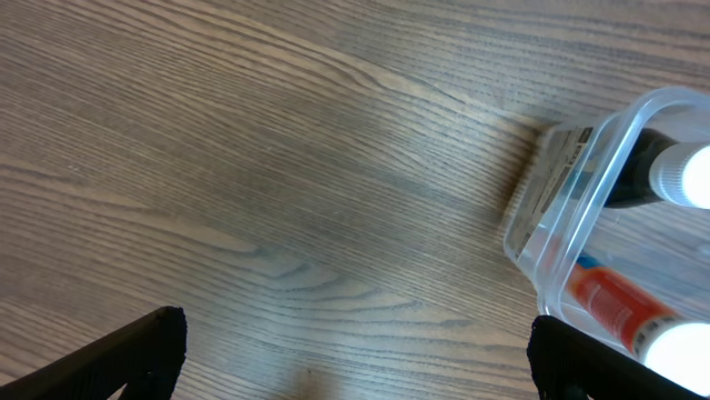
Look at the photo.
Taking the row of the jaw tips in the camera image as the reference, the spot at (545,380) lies below it.
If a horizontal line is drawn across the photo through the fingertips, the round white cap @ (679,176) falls above it.
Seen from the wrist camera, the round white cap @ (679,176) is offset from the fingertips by 14.5 centimetres to the right.
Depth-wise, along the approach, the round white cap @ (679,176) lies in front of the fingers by 7.7 centimetres.
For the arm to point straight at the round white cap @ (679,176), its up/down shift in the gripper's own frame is 1.2 centimetres up.
